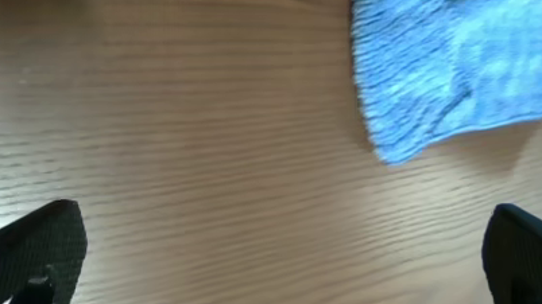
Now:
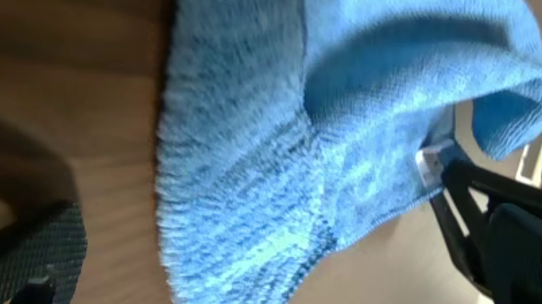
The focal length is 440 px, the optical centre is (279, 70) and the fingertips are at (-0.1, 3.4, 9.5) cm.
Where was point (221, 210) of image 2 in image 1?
[390, 42]
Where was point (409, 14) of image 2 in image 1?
out of view
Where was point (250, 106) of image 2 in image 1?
out of view
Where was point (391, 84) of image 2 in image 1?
out of view
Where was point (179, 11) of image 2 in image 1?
out of view
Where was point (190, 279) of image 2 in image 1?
[373, 87]
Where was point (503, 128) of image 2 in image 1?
out of view
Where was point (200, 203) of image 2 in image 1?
[377, 36]
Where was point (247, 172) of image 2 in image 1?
[405, 22]
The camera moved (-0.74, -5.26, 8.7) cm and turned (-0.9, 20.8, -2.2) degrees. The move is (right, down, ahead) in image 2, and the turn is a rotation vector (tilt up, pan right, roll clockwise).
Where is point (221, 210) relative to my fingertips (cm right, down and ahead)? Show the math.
In image 1: (390, 42)
Lens distortion: small
Corrected for the turn = (390, 42) rotated by (0.9, -20.8, 2.2) degrees = (229, 37)
Disparity in y = 37 - 210 = -173 px
Pixels from centre = 37 - 70 = -33 px
Depth = (focal length * move down - pixels from centre * move ahead) / disparity = (440 * (-5.26) - (-33) * 8.7) / (-173) = (-2314.4 - (-287.1)) / (-173) = -2027.3 / (-173) = 11.7 cm
Right of the camera = (x - centre x) * depth / focal length = (221 - 279) * 11.7 / 440 = -1.5 cm
Down from the camera = (y - centre y) * depth / focal length = (210 - 70) * 11.7 / 440 = 3.7 cm
From the fingertips = (right, down, depth) - fingertips = (-1.5, 3.7, 11.7) - (-0.1, 3.4, 9.5) = (-1.4, 0.3, 2.2) cm
Is that point where the fingertips would close? no
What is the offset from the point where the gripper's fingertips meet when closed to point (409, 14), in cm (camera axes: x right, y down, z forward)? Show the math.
In image 1: out of view, so can't triangulate
Depth ~ 17.2 cm
Right of the camera = (x - centre x) * depth / focal length = (409 - 279) * 17.2 / 440 = 5.1 cm
Down from the camera = (y - centre y) * depth / focal length = (14 - 70) * 17.2 / 440 = -2.2 cm
From the fingertips = (right, down, depth) - fingertips = (5.1, -2.2, 17.2) - (-0.1, 3.4, 9.5) = (5.2, -5.6, 7.7) cm
Is that point where the fingertips would close? no
